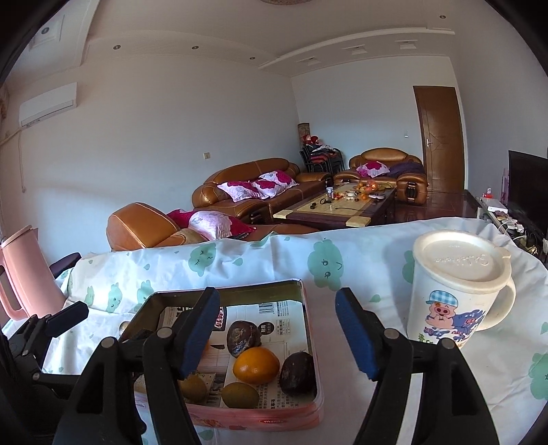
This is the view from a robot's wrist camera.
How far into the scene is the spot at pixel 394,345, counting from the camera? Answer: 0.06 meters.
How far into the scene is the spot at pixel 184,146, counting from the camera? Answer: 2.41 meters.
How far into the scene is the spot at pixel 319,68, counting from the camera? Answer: 3.40 meters.
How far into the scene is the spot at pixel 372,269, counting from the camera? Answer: 0.24 meters.
